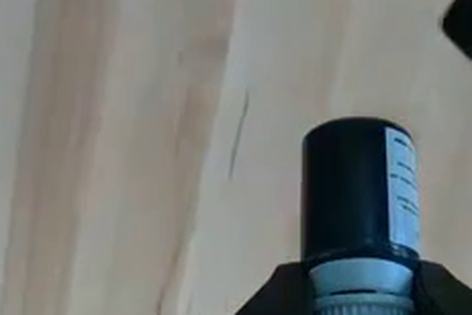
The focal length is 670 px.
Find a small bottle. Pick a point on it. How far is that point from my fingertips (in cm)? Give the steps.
Where the fingertips would meet: at (373, 302), depth ≈ 10.9 cm
Small bottle: at (360, 191), depth ≈ 9.9 cm
Forward = object depth - fingertip depth = 9.9 - 10.9 = -1.0 cm
Right of the fingertips ≈ -0.3 cm
Down from the fingertips ≈ -1.8 cm
Total distance = √(forward² + right² + down²) = √((-1.0)² + (-0.3)² + (-1.8)²) = 2.1 cm
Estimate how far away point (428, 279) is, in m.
0.098
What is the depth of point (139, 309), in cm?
27.4
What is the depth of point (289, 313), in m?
0.085
